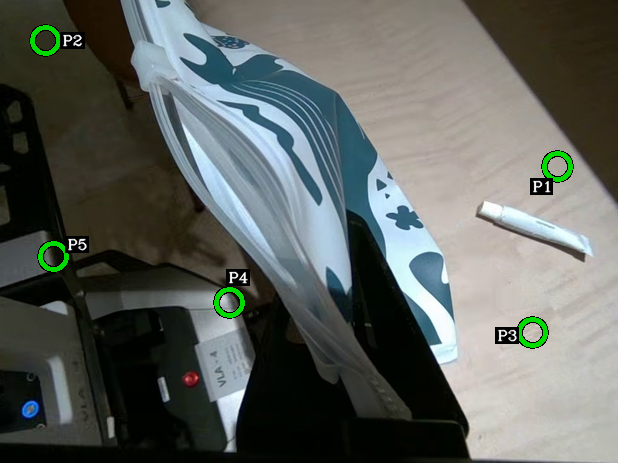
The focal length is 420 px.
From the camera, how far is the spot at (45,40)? Approx. 133.3 cm
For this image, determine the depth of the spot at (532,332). Approx. 26.2 cm
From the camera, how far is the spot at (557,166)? Approx. 30.3 cm
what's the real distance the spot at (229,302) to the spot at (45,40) Approx. 118.8 cm
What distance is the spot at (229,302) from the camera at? Approx. 78.3 cm
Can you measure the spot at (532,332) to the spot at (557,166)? Approx. 12.4 cm
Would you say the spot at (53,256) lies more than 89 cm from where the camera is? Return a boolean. False
